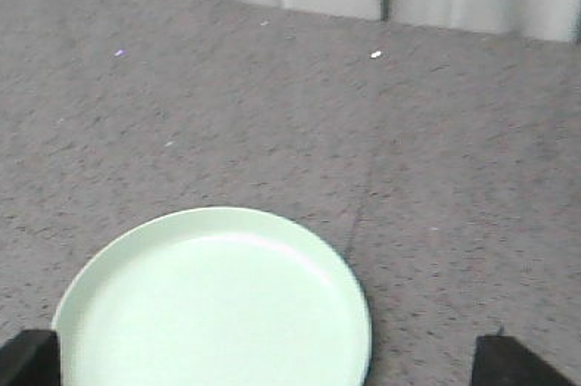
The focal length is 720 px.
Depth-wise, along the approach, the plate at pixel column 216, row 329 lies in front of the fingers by 283 mm.
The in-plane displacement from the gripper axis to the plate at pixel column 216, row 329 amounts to 30 mm to the left and 160 mm down.
